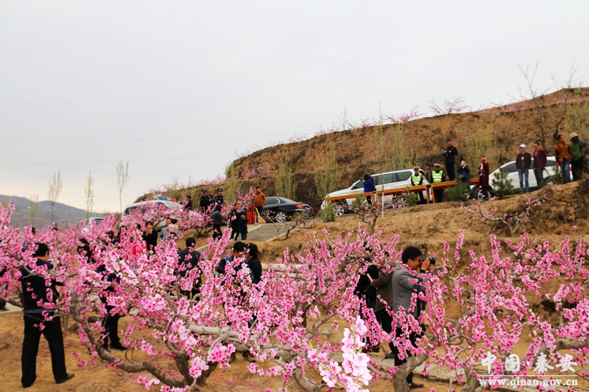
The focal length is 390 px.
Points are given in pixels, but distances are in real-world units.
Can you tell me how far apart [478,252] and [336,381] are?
722cm

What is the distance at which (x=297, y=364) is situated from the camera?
3.54 meters

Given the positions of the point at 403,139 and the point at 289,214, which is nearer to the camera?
the point at 289,214

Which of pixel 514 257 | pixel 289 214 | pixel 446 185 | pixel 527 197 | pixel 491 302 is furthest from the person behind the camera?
pixel 289 214

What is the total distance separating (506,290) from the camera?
4.62 meters

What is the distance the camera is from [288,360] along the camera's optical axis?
3.62 meters

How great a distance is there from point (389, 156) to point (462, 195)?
10.6 m

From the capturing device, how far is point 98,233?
35.4ft

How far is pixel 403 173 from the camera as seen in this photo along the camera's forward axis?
15.6 meters

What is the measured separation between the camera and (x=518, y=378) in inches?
152

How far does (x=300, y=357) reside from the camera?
11.3 feet

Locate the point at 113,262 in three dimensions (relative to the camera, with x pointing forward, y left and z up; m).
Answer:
(3.47, 1.63, -0.60)

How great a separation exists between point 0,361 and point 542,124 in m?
23.4

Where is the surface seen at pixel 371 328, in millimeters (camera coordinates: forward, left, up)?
(4898, -980, -1684)

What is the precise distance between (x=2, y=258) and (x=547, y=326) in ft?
24.8

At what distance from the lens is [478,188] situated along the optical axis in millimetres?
12297

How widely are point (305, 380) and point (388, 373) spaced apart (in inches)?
36.6

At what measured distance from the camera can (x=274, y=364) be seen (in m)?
5.76

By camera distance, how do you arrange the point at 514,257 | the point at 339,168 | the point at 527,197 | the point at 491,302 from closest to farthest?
the point at 491,302 → the point at 514,257 → the point at 527,197 → the point at 339,168

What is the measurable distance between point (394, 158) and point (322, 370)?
18568 millimetres

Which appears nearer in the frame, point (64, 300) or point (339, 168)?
point (64, 300)

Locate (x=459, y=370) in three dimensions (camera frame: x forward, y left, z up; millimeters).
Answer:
(4684, -1998, -2114)
